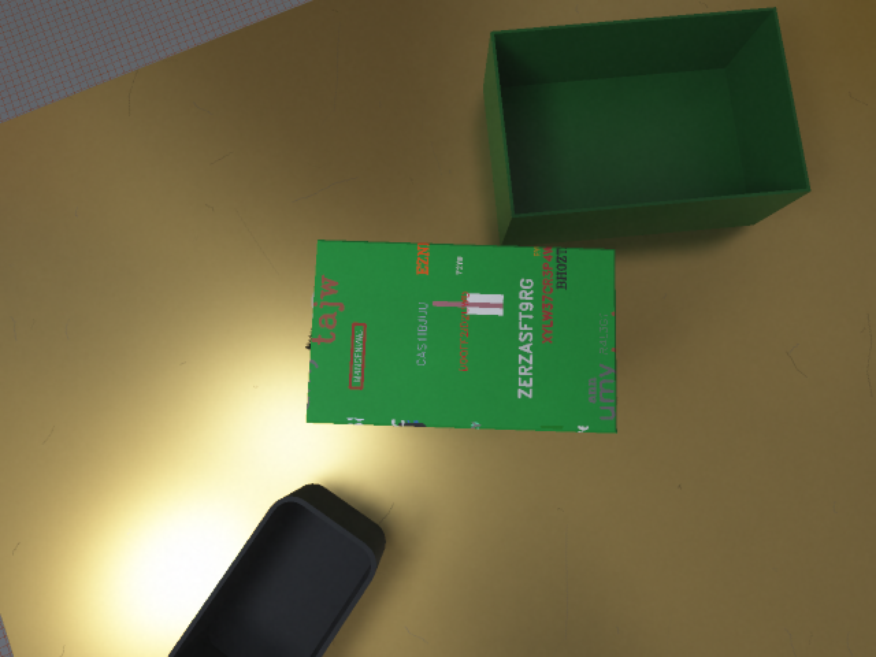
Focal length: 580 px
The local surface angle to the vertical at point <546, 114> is 90°.
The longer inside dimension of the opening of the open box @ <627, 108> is 0.18 m.
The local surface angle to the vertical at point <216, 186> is 90°.
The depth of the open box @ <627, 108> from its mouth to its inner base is 0.06 m.
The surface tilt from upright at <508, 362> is 90°.
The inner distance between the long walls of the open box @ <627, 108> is 0.12 m.
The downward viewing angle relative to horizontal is 82°.
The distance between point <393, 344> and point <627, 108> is 0.31 m.
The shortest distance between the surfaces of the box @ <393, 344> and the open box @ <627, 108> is 0.06 m.
